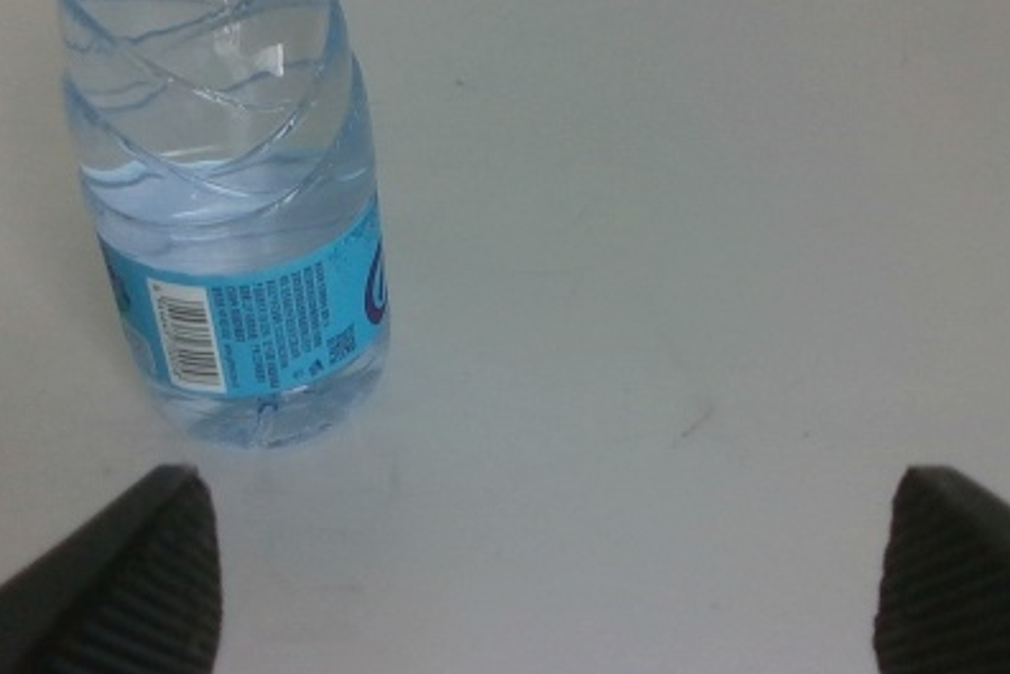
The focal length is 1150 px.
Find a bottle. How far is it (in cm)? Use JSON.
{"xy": [215, 82], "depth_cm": 22.6}
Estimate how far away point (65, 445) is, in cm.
28.9
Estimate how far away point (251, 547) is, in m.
0.264
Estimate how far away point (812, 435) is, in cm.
29.1
